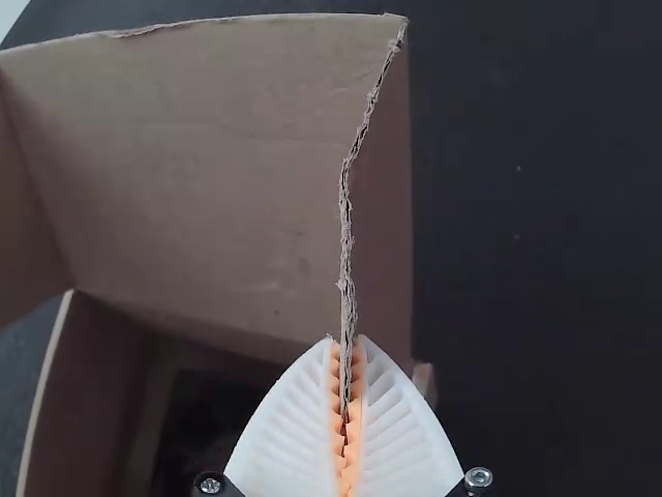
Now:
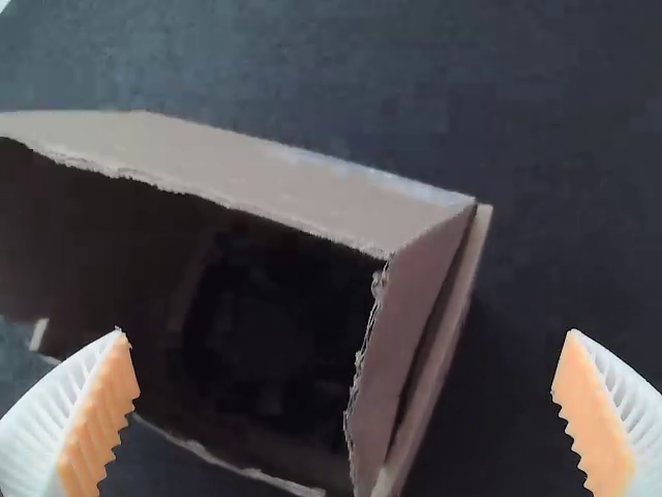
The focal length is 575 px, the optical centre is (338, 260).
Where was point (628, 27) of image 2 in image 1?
[591, 78]
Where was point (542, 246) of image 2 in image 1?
[508, 359]
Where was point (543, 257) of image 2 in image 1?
[509, 370]
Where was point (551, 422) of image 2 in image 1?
out of view
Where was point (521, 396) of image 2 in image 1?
out of view
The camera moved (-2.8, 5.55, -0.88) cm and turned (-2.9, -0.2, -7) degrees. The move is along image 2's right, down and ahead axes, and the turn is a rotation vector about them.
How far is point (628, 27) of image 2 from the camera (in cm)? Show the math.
In image 1: (591, 78)
Lens distortion: too large to triangulate
Estimated depth ≈ 33.8 cm
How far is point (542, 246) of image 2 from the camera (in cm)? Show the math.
In image 1: (508, 359)
Lens distortion: too large to triangulate
Estimated depth ≈ 29.6 cm
